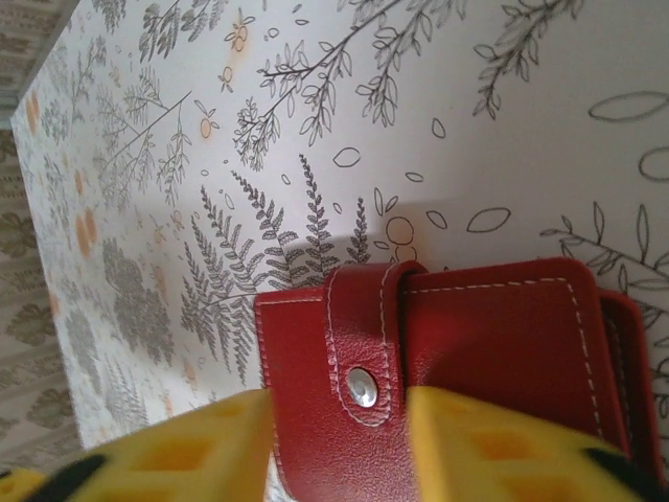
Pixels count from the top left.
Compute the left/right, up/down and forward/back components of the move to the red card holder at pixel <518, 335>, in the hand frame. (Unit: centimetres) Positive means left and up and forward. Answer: -3.3, +2.5, -0.7
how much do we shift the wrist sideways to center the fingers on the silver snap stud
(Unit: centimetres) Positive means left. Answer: -0.5
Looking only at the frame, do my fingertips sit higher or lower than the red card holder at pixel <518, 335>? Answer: lower
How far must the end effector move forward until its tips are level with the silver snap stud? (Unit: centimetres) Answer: 0.9
